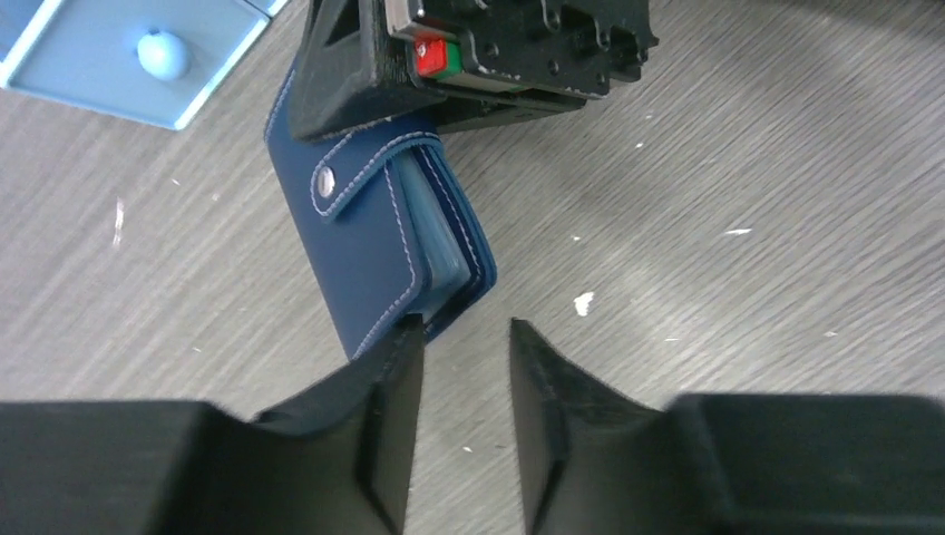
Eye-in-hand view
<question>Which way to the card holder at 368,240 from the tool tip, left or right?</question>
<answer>Left</answer>
